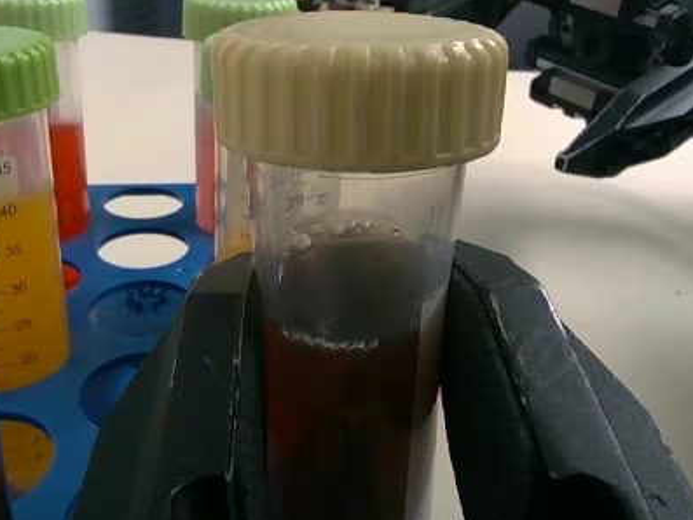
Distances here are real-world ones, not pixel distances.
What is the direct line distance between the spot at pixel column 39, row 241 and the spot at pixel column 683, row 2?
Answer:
Looks like 23 cm.
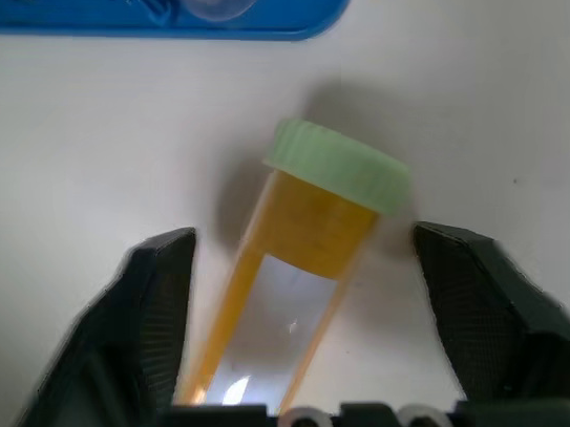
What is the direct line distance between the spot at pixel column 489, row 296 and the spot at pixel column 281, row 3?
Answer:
Looks like 9 cm.
